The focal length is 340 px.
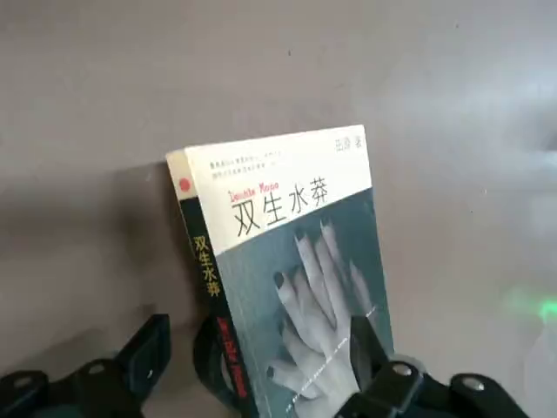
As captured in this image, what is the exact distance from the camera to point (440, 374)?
0.386 metres

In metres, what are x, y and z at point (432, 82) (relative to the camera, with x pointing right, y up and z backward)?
(0.167, 0.143, -0.365)

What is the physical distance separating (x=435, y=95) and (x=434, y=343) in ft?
0.906

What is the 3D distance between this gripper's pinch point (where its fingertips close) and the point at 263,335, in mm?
21

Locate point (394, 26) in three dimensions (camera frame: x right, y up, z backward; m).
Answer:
(0.107, 0.176, -0.314)

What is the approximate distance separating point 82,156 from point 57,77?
0.034m

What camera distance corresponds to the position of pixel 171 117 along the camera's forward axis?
175mm

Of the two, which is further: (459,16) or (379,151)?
(459,16)

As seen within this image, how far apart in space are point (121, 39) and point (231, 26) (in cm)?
6.7

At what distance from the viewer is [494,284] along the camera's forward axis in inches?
19.88

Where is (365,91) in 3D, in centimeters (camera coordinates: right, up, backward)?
(7.2, 10.3, -28.5)

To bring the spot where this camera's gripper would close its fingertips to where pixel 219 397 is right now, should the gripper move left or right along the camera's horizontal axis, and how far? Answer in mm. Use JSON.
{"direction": "left", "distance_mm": 24}

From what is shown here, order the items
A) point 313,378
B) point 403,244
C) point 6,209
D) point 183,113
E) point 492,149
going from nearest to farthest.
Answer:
point 6,209 → point 183,113 → point 313,378 → point 403,244 → point 492,149

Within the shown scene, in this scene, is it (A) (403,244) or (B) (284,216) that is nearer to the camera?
(B) (284,216)

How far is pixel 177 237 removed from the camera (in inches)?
7.02

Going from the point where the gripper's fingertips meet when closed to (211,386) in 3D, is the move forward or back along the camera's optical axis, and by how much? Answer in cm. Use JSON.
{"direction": "forward", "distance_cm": 2.1}

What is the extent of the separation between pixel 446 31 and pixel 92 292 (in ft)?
1.446

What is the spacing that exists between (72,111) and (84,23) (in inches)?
1.58

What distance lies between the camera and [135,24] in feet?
0.532

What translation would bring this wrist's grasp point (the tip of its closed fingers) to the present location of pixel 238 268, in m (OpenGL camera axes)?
(-0.012, 0.024, -0.008)

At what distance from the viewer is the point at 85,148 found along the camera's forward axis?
0.489ft

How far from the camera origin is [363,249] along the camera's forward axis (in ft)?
0.854

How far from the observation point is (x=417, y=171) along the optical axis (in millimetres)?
345

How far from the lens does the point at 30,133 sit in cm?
13.6

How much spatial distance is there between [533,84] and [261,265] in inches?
28.97

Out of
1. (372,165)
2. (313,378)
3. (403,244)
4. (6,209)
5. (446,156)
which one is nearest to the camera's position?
(6,209)

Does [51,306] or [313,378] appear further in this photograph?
[313,378]
